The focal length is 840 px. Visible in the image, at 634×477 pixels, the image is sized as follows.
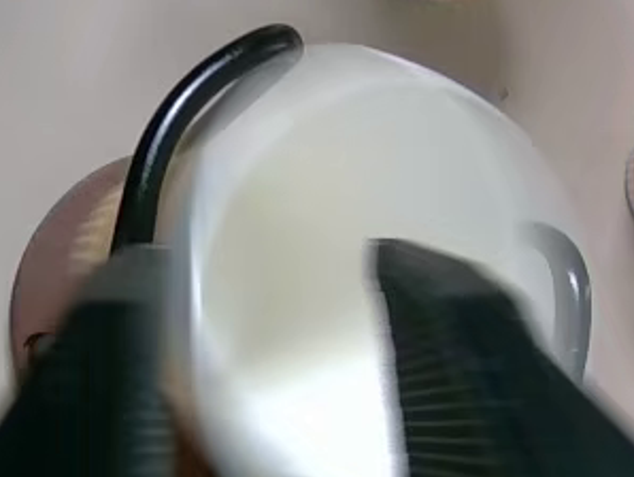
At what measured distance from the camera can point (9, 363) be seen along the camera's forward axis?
239 millimetres

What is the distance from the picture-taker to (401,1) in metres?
0.316

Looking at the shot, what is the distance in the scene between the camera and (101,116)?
261mm

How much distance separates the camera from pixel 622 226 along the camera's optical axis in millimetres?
343

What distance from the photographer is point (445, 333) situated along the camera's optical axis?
7.9cm

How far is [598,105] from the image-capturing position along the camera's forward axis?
1.140 ft

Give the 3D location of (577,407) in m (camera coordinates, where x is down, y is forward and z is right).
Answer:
(0.014, 0.074, 0.021)

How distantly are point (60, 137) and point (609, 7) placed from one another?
23.2cm

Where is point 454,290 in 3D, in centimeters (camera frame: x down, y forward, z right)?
(0.5, 8.5, 1.3)

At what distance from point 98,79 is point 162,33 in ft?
0.093

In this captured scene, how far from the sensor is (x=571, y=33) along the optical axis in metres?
0.348

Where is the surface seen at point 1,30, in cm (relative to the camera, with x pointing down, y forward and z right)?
(-6.6, 25.1, -10.0)

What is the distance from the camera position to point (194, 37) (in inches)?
10.99

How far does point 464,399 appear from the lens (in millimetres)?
74

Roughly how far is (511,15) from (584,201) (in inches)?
3.00
